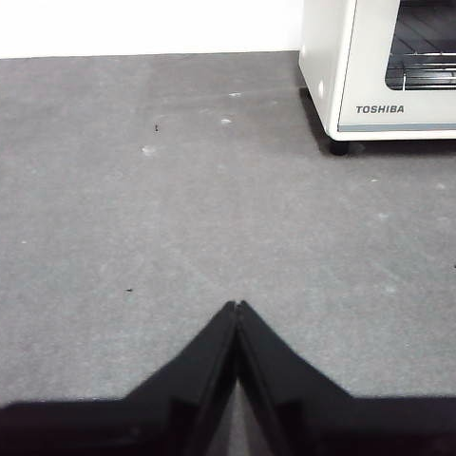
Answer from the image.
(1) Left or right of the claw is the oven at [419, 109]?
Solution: Right.
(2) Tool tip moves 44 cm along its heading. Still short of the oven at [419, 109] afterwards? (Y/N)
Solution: N.
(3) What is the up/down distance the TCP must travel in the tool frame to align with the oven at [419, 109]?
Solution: Up: 3.7 cm.
